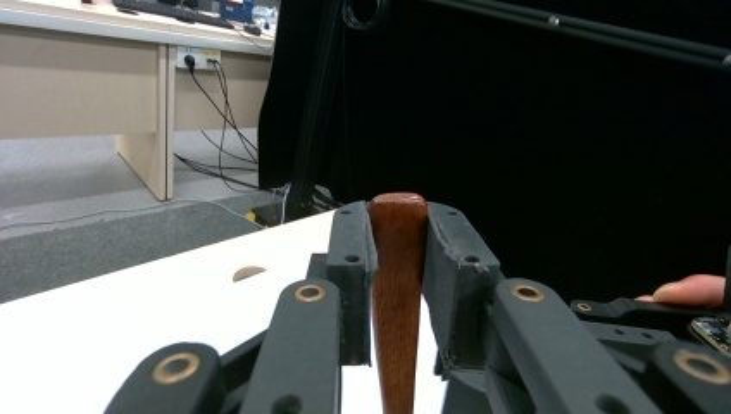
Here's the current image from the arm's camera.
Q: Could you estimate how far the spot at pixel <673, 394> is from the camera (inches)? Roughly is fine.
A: 2 in.
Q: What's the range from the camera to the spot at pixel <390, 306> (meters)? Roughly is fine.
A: 0.10 m.
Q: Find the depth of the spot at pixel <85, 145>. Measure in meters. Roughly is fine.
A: 1.95 m.
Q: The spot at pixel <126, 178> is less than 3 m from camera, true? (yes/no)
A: Yes.
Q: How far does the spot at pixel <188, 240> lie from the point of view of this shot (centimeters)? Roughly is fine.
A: 149 cm.
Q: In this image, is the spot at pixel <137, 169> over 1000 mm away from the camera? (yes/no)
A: Yes.
